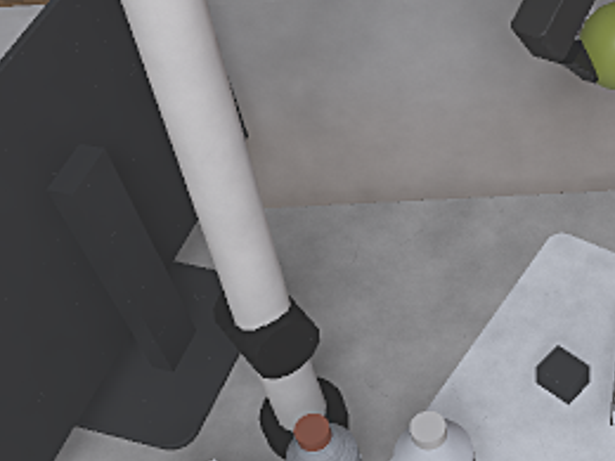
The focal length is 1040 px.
**Need the closer of the spot at pixel 76,436 and the monitor at 29,270 to the camera. Reply in plain English.**
The monitor at 29,270, it seems.

**Say the depth of the spot at pixel 237,67. Roughly is fine. Reply in plain English.**
The depth is 124 cm.

**Could you work out the distance between the monitor at 29,270 and the spot at pixel 575,126? Roughly is fine. Reply in plain English.**
About 66 cm.

**Report the depth value at the spot at pixel 199,358. Roughly is fine. Reply in plain English.**
The spot at pixel 199,358 sits about 111 cm away.

**Which of the spot at pixel 157,121 and the spot at pixel 575,126 is the camera farther from? Reply in plain English.**
My answer is the spot at pixel 575,126.

